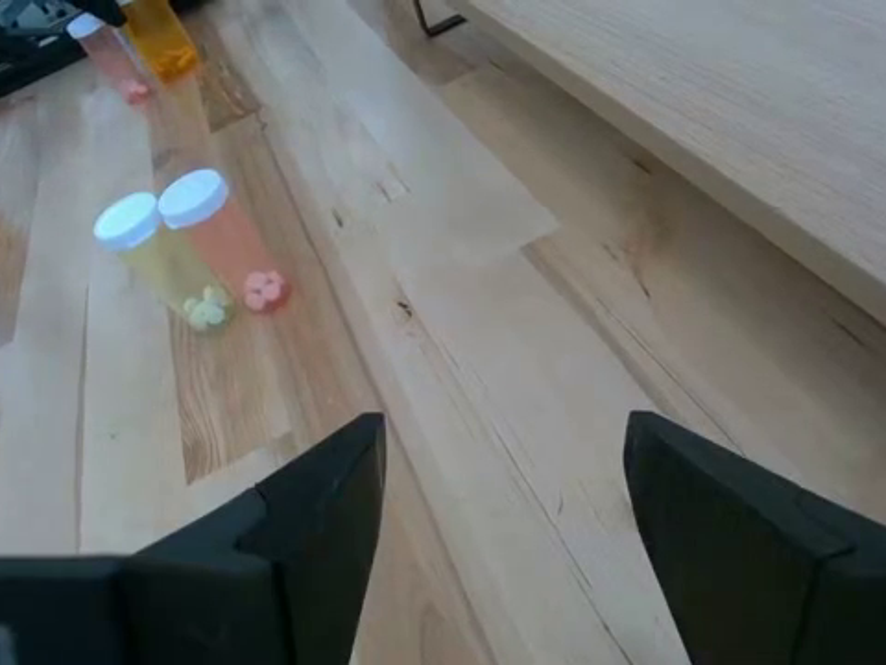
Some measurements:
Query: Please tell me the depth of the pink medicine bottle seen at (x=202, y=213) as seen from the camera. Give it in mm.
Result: The pink medicine bottle seen at (x=202, y=213) has a depth from the camera of 223 millimeters.
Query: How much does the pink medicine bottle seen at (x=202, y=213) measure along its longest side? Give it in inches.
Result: At full length, the pink medicine bottle seen at (x=202, y=213) measures close to 2.5 inches.
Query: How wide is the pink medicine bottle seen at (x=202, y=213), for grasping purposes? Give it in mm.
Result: From the image, the width of the pink medicine bottle seen at (x=202, y=213) is estimated at 24 millimeters.
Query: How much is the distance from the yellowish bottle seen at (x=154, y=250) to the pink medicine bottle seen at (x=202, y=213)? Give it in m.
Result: The yellowish bottle seen at (x=154, y=250) and the pink medicine bottle seen at (x=202, y=213) sit about 0.032 meters from each other.
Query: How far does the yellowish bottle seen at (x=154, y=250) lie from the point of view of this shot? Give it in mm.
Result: The estimated depth of the yellowish bottle seen at (x=154, y=250) from the camera is 238 millimeters.
